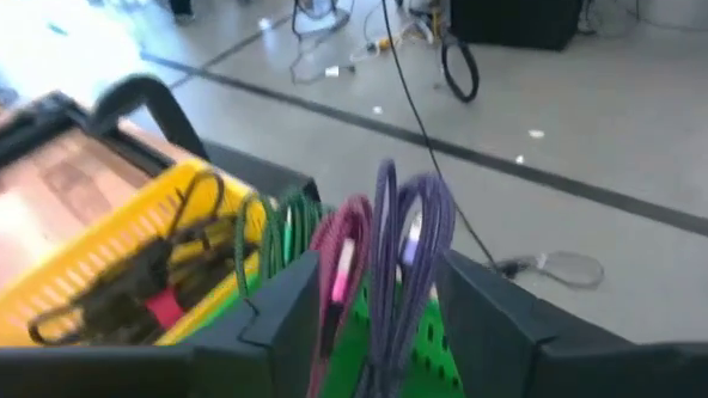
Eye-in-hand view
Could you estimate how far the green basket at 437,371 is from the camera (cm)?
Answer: About 18.0 centimeters
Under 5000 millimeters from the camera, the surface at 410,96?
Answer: Yes
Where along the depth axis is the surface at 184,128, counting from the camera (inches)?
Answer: About 18.3 inches
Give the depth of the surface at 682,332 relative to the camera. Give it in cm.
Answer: About 94.7 centimeters
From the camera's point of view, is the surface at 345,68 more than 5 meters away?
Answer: No
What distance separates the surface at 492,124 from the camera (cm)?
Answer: About 164.0 centimeters
